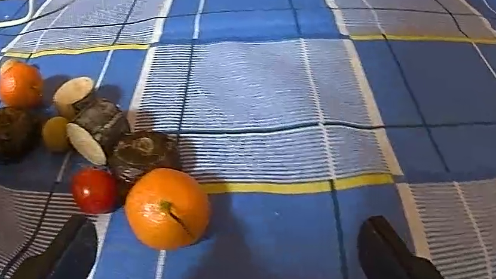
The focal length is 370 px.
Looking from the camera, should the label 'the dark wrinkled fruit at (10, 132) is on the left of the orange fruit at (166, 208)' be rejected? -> No
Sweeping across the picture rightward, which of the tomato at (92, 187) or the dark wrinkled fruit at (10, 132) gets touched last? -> The tomato
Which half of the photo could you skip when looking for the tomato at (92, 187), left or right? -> Right
